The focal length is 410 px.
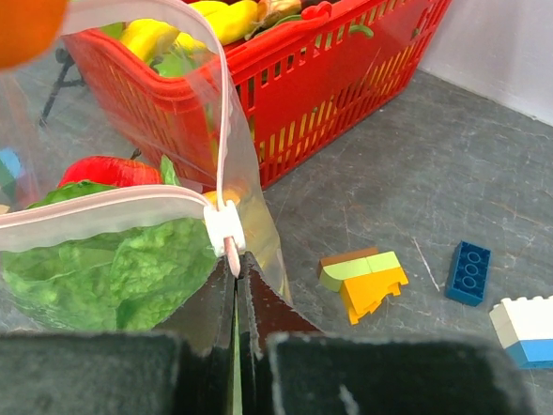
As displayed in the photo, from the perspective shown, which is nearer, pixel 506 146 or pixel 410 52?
pixel 410 52

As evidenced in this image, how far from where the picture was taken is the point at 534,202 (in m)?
0.528

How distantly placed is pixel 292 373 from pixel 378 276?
1.350ft

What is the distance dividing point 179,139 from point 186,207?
0.728 ft

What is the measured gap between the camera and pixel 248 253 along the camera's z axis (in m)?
0.135

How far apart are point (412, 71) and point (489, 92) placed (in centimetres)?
14.0

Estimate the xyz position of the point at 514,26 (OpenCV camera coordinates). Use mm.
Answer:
(323, -246, 583)

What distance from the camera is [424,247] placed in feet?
1.591

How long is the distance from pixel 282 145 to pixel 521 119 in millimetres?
380

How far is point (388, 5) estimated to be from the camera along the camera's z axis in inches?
15.67

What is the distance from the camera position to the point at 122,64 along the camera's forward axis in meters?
0.288

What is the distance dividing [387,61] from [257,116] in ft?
0.718

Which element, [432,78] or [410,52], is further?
[432,78]

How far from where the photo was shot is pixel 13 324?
1.349ft

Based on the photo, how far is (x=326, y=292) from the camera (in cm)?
44.8

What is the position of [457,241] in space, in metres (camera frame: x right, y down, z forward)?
(0.210, 0.040, 0.491)

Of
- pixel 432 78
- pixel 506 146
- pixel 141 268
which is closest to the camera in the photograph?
pixel 141 268

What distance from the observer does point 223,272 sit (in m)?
0.117

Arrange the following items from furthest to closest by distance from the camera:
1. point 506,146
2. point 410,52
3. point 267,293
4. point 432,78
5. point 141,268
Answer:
1. point 432,78
2. point 506,146
3. point 410,52
4. point 141,268
5. point 267,293

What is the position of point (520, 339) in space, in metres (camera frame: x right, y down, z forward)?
(0.226, 0.123, 0.395)

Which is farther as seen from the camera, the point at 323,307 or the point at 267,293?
the point at 323,307

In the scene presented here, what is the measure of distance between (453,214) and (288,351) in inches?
20.67

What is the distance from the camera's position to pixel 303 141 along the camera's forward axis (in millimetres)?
495
